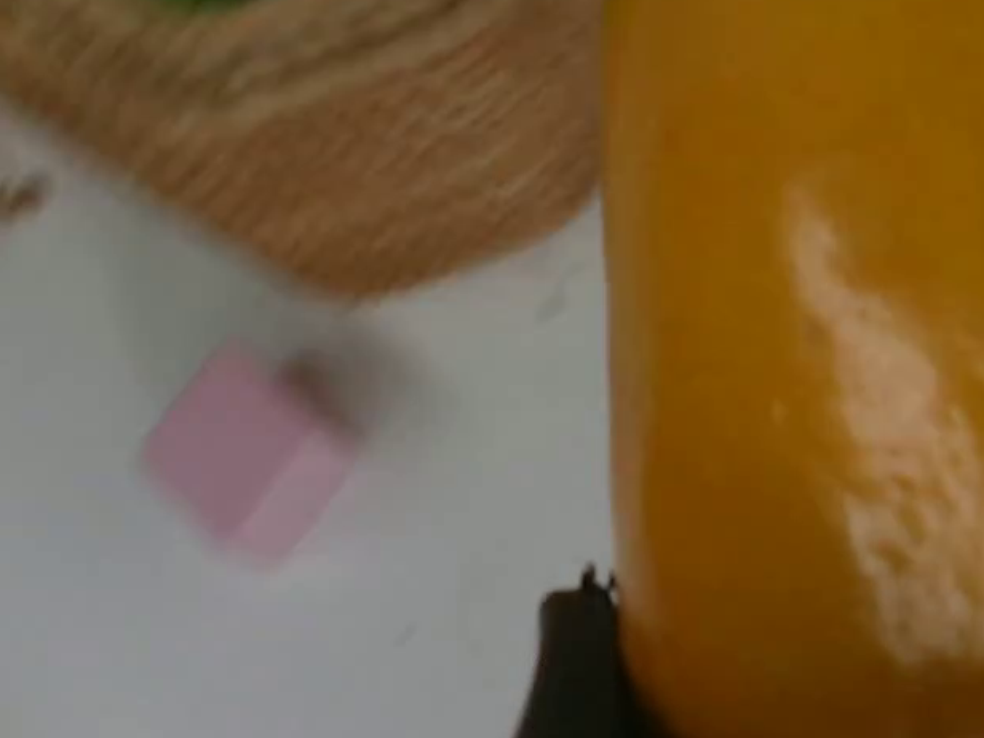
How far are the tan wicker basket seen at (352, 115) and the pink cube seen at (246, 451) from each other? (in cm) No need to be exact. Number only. 9
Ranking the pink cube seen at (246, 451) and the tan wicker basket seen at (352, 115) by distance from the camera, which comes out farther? pink cube
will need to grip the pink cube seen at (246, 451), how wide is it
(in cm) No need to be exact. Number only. 5
